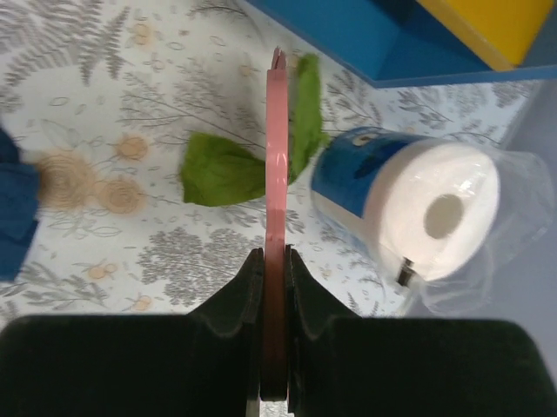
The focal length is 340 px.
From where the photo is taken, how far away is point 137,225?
27.8 cm

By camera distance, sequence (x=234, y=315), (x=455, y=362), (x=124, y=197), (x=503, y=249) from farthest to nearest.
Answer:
1. (x=124, y=197)
2. (x=503, y=249)
3. (x=234, y=315)
4. (x=455, y=362)

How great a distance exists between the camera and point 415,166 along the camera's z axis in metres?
0.220

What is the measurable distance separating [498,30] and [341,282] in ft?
0.861

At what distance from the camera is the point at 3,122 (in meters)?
0.228

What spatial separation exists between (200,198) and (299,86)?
11.6cm

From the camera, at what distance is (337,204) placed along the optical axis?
27.8cm

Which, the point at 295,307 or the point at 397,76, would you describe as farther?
the point at 397,76

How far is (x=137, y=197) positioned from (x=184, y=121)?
0.071 metres

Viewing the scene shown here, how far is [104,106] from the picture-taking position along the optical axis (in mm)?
245

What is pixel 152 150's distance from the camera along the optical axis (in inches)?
10.45

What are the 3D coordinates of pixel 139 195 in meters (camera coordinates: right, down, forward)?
(-0.111, -0.013, 0.272)

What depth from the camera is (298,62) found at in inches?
11.12

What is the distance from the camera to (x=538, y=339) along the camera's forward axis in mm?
328

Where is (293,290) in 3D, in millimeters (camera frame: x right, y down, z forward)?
(4, 22, 96)

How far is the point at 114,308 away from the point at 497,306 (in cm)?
38.8

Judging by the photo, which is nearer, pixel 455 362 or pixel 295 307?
pixel 455 362
